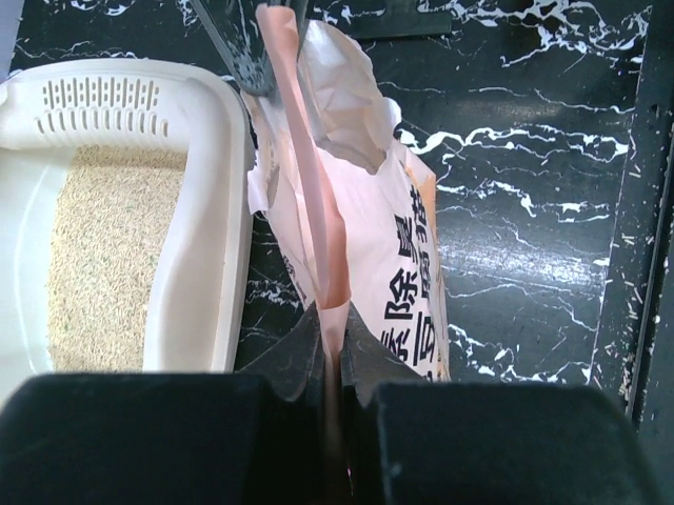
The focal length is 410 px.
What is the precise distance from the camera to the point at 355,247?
0.160 meters

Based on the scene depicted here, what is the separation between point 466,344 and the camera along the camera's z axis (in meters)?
0.386

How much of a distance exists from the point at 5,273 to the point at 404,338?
0.450m

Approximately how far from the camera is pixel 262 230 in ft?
1.411

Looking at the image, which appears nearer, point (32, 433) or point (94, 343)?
point (32, 433)

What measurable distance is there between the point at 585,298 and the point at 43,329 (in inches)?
22.41

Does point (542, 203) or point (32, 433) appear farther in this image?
point (542, 203)

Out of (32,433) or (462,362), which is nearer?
(32,433)

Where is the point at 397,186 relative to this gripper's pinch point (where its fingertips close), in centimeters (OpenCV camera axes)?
(2.8, -5.0, 3.3)

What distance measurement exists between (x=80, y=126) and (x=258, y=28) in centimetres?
28.8

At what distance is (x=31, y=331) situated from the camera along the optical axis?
0.453m

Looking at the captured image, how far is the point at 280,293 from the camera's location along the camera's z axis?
42.3 cm

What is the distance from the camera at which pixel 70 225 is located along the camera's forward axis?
45.4 centimetres

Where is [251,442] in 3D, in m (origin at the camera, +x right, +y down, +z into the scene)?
(-0.008, 0.018, 0.039)

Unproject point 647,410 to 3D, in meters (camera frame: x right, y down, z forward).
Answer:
(0.268, 0.135, 0.353)

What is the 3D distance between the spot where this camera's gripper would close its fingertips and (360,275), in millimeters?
21

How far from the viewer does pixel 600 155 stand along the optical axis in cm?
37.5

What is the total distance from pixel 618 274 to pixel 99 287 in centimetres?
50.4

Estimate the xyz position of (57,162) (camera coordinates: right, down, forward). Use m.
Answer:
(-0.318, -0.106, 0.459)

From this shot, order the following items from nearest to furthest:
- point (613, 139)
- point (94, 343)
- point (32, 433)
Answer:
1. point (32, 433)
2. point (613, 139)
3. point (94, 343)

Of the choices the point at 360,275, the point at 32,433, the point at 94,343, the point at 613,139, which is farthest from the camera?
the point at 94,343

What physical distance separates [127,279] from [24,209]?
0.144 m

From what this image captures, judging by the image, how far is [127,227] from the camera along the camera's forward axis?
1.434 ft

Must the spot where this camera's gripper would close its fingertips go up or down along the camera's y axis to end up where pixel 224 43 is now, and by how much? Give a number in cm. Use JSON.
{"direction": "up", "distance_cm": 11.2}

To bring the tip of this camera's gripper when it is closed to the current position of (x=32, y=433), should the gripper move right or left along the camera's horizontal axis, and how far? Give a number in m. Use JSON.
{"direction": "left", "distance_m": 0.022}

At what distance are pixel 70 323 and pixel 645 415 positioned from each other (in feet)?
1.884

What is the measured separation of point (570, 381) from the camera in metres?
0.367
